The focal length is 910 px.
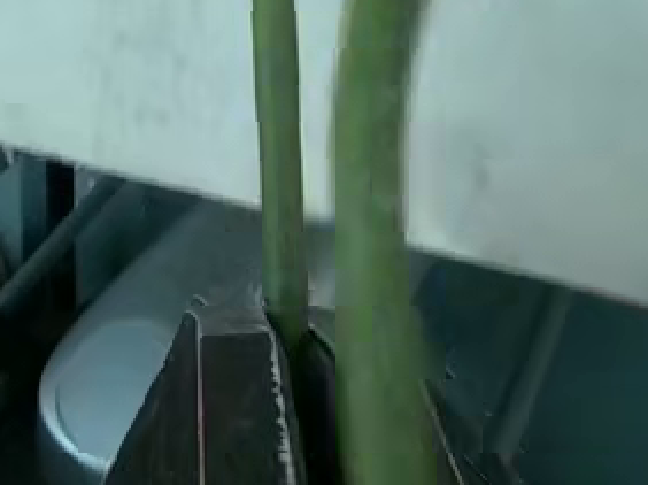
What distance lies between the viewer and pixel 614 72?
0.140m

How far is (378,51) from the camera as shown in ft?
0.204

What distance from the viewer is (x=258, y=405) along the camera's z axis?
0.222 ft

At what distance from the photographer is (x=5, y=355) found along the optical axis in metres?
0.346

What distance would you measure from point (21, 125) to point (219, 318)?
12.6 centimetres

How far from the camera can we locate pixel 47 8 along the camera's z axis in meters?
0.178

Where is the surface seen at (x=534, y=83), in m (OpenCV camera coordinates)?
(0.032, -0.024, 0.145)

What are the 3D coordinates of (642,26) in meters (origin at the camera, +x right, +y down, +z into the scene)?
(0.045, -0.031, 0.136)

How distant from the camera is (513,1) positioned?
0.468 ft

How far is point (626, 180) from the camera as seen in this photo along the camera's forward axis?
14.3 cm

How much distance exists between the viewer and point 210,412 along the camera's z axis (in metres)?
0.068

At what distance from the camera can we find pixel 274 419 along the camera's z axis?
67 millimetres

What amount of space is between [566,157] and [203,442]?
0.317 feet

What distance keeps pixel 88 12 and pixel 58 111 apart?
0.022 m

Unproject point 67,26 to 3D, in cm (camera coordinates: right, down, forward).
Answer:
(-5.1, -4.3, 17.8)
